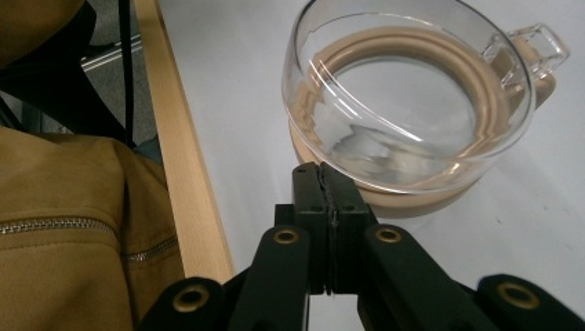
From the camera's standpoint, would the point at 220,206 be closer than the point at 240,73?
Yes

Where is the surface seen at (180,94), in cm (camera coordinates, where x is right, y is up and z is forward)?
(-9.3, 5.9, 24.9)

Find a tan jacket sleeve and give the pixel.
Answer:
[61,207]

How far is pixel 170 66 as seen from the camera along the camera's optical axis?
0.26m

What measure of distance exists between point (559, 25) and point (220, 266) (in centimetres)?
29.4

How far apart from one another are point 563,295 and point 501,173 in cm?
7.1

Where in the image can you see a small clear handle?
[529, 36]

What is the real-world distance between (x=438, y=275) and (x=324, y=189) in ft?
0.14

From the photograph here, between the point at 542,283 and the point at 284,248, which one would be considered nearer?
the point at 284,248

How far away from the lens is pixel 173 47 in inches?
10.60

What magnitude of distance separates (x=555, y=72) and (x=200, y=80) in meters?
0.26

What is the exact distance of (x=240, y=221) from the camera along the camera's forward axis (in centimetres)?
20.1

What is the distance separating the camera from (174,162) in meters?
0.23

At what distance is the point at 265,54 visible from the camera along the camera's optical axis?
0.822 ft

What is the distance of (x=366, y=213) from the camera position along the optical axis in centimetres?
7.8

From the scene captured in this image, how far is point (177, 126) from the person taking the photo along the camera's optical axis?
0.24m

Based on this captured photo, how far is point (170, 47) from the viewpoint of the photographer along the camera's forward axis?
27.5 cm

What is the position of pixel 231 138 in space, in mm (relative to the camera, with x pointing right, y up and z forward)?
(-46, 20, 226)
